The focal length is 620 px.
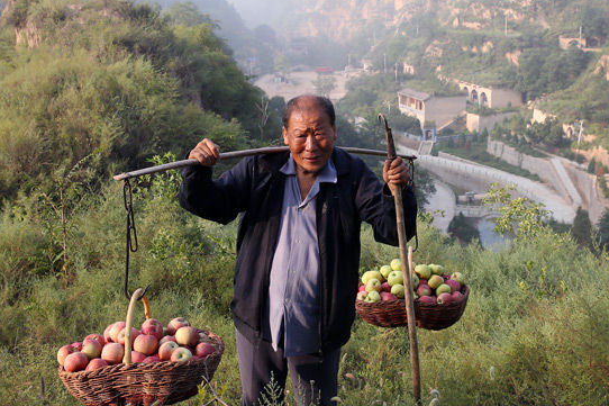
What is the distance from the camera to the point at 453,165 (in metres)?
61.1

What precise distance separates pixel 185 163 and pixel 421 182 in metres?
39.0

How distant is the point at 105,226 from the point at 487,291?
442 cm

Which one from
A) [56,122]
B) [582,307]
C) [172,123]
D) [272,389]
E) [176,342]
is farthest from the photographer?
[172,123]

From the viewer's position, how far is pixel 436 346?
4.56 metres

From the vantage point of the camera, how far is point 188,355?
110 inches

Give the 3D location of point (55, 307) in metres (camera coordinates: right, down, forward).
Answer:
(-2.10, 0.87, 5.42)

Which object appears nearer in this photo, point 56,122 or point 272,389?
point 272,389

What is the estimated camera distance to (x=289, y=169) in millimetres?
2846

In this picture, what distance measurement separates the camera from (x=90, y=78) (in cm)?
1298

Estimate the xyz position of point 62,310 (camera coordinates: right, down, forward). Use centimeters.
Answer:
(-212, 94, 562)

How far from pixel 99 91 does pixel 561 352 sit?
1114 centimetres

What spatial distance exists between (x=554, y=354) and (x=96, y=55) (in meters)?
15.6

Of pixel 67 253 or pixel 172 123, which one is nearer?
pixel 67 253

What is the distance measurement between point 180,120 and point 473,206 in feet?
127

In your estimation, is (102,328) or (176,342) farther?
(102,328)

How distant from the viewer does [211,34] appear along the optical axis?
28552 millimetres

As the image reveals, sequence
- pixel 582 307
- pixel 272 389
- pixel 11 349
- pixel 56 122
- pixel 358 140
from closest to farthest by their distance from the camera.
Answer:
pixel 272 389 → pixel 582 307 → pixel 11 349 → pixel 56 122 → pixel 358 140

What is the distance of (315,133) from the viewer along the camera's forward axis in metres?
2.68

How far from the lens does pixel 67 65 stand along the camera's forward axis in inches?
546

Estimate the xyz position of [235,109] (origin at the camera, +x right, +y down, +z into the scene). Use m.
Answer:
(-2.64, -3.60, 23.87)

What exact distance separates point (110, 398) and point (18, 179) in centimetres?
817

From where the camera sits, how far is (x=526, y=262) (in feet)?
21.8
